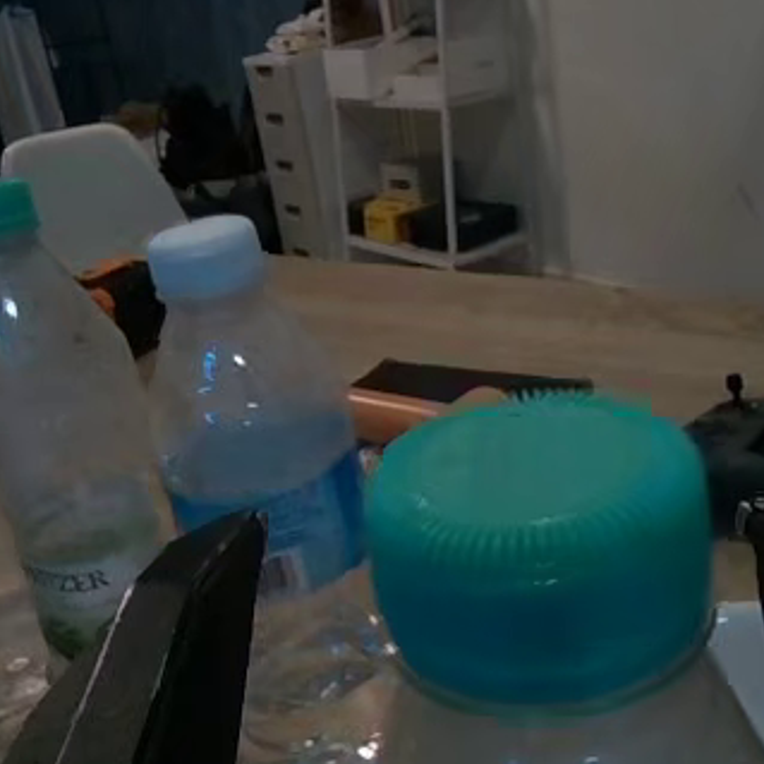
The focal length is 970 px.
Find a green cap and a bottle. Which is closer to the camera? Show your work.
Green cap: at (542, 544), depth ≈ 8.7 cm
Bottle: at (255, 425), depth ≈ 25.6 cm
Compare the depths: 8.7 < 25.6
Closer: green cap
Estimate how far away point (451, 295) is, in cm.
85.0
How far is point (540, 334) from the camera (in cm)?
73.6
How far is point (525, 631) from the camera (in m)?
0.09
